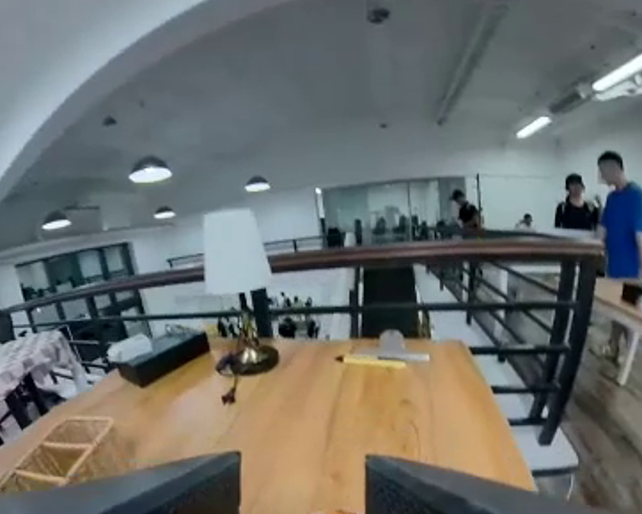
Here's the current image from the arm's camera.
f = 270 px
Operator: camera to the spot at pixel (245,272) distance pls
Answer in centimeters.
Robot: 55.7 centimeters from the camera.
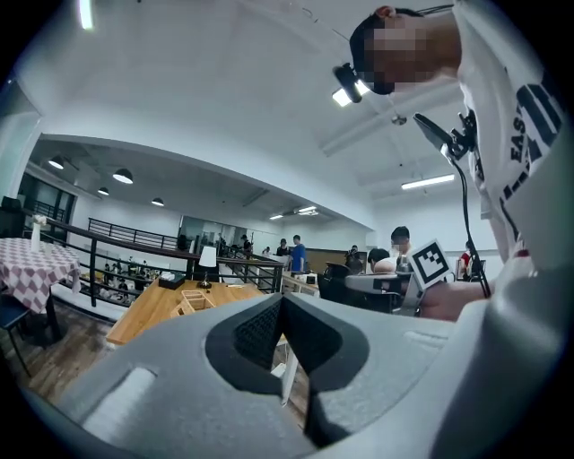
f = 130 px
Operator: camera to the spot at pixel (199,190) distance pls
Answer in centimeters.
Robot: 547.2 centimeters from the camera.
